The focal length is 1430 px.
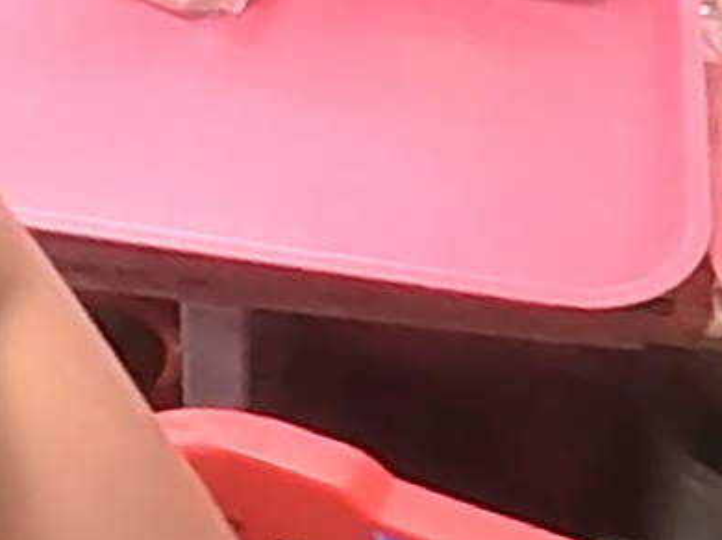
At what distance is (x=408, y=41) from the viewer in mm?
633

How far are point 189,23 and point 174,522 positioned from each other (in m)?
0.35

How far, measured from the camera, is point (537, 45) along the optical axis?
0.64 meters

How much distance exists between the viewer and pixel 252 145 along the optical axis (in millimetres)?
595

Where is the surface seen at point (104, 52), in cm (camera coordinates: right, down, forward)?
(-10.9, -9.3, 60.2)

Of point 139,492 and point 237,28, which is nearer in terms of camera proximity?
point 139,492

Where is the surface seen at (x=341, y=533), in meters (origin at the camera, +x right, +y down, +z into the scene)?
(-0.007, 0.092, 0.501)

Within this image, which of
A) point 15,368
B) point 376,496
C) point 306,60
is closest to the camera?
point 15,368

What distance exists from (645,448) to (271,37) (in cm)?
44.1

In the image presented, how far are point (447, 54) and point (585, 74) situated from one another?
61 mm

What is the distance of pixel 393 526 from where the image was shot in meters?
0.49

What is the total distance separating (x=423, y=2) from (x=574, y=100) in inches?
3.23

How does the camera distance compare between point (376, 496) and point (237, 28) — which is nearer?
point (376, 496)

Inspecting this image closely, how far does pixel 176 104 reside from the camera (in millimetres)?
591

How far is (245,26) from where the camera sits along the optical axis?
24.47 inches

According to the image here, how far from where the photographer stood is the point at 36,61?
60.3 cm

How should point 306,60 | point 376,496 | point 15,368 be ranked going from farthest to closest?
1. point 306,60
2. point 376,496
3. point 15,368

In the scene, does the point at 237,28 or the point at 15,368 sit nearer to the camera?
the point at 15,368

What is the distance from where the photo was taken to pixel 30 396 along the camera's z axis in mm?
292

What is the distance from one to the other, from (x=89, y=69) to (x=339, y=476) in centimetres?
22.0

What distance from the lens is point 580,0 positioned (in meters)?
0.64

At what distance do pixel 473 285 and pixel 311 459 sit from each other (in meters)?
0.09

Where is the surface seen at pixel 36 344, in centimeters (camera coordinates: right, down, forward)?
(-6.7, 1.5, 29.4)
